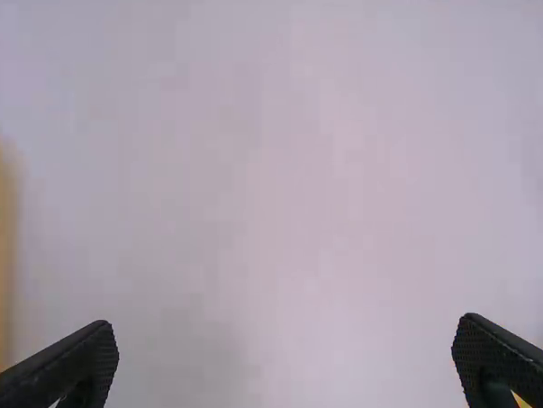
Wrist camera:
When you look at this photo, can you tell me which of the two, the spot at (178, 87) or the spot at (348, 4), is positioned farther away from the camera that took it? Use a full sentence.
Of the two, the spot at (178, 87) and the spot at (348, 4), the farther is the spot at (348, 4).
quick check: the spot at (242, 45) or the spot at (464, 343) closer to cam? Use a full sentence.
Of the spot at (242, 45) and the spot at (464, 343), the shallower in depth is the spot at (464, 343).
Tell which is farther away: the spot at (197, 29) or the spot at (36, 245). Use a full sentence.
Of the spot at (197, 29) and the spot at (36, 245), the one with the larger depth is the spot at (197, 29).
Estimate depth: the spot at (122, 176). Use a full sentence.
From where the picture was taken, the spot at (122, 176) is about 23.5 centimeters away.
Can you measure the spot at (36, 245) to the spot at (464, 343)? Use a full sentence.
The Euclidean distance from the spot at (36, 245) to the spot at (464, 343) measures 22.4 centimeters.
how far is it the spot at (242, 45) to the spot at (348, 4)
Use a full sentence.
The straight-line distance between the spot at (242, 45) and the spot at (348, 4) is 13.2 centimeters.
